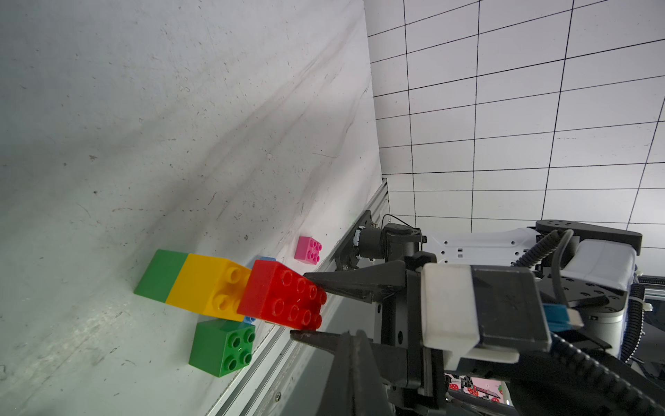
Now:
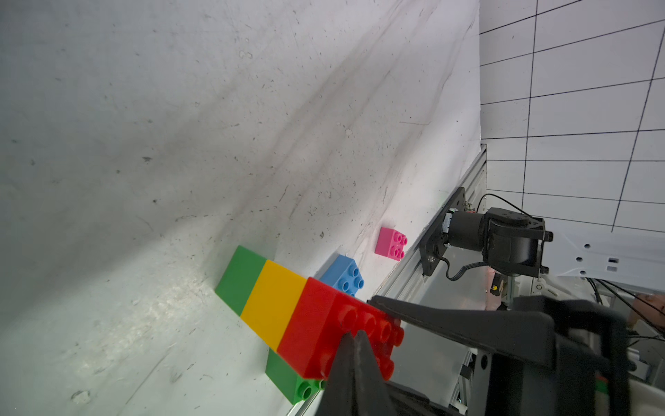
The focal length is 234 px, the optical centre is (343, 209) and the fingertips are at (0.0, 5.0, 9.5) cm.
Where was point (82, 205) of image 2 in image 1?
[28, 188]
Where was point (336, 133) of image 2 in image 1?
[259, 155]
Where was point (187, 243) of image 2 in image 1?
[121, 232]
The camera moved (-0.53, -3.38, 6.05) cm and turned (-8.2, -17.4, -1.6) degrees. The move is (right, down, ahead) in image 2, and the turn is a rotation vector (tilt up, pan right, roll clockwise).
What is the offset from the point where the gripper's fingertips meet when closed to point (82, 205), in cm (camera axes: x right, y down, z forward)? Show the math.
In image 1: (28, 188)
Lens distortion: small
Corrected for the turn = (28, 188) rotated by (8.2, 17.4, 1.6) degrees = (170, 158)
Shift in x = 170 - 82 = 88 px
Pixels from centre = 170 - 343 = -173 px
Depth = (focal length · move right - pixels from centre · move ahead) / shift = (234 · (-0.53) - (-173) · 6.05) / 88 = (-124.02 - (-1046.65)) / 88 = 922.63 / 88 = 10.5 cm
Right of the camera = (x - centre x) · depth / focal length = (82 - 343) · 10.5 / 234 = -11.7 cm
Down from the camera = (y - centre y) · depth / focal length = (205 - 209) · 10.5 / 234 = -0.2 cm
Offset = (right, down, depth) - fingertips = (-11.7, -0.2, 10.5) - (0.0, 5.0, 9.5) = (-11.7, -5.2, 1.0) cm
Between the fingers? no
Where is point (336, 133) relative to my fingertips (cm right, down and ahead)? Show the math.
In image 1: (259, 155)
Lens distortion: small
Corrected for the turn = (259, 155) rotated by (8.2, 17.4, 1.6) degrees = (334, 121)
Shift in y = 121 - 133 = -12 px
Pixels from centre = 121 - 209 = -88 px
Depth = (focal length · move down - pixels from centre · move ahead) / shift = (234 · (-3.38) - (-88) · 6.05) / (-12) = (-790.92 - (-532.4)) / (-12) = -258.52 / (-12) = 21.5 cm
Right of the camera ≈ -0.6 cm
Down from the camera ≈ -6.6 cm
Offset = (right, down, depth) - fingertips = (-0.6, -6.6, 21.5) - (0.0, 5.0, 9.5) = (-0.6, -11.6, 12.0) cm
Between the fingers? no
